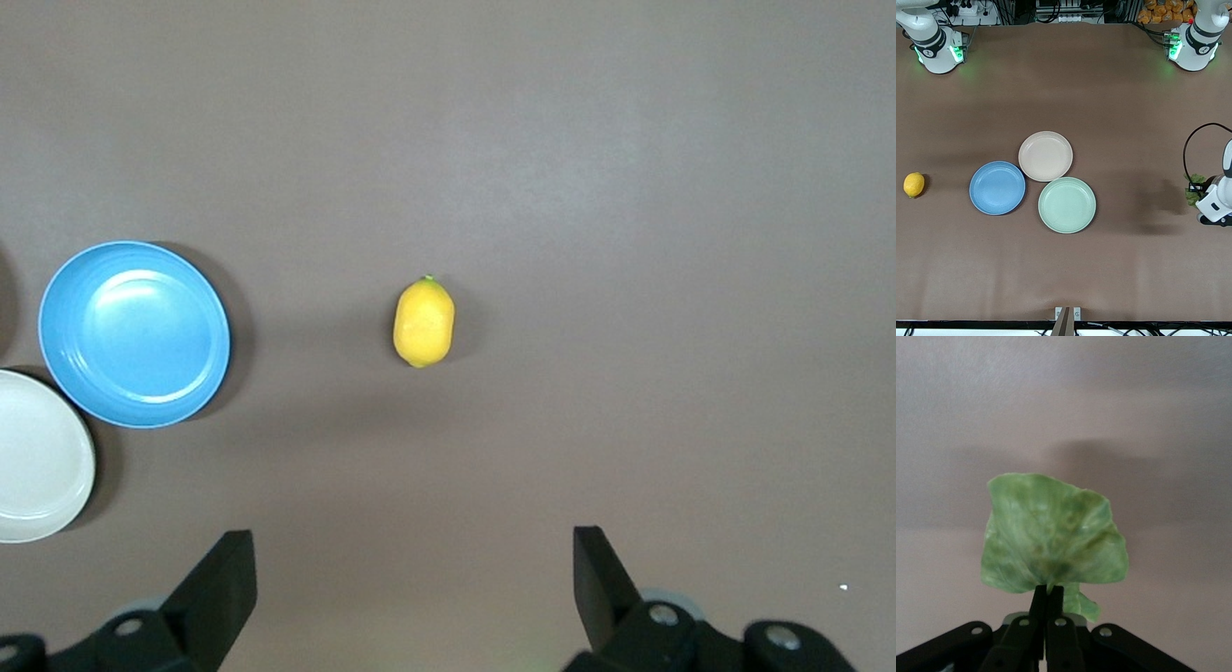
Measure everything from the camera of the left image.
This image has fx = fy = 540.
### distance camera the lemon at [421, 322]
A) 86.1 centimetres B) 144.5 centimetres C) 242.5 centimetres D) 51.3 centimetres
D)

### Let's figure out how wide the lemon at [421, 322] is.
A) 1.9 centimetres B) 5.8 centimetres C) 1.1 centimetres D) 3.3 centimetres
B)

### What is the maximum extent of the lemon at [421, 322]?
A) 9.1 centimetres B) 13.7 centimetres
A)

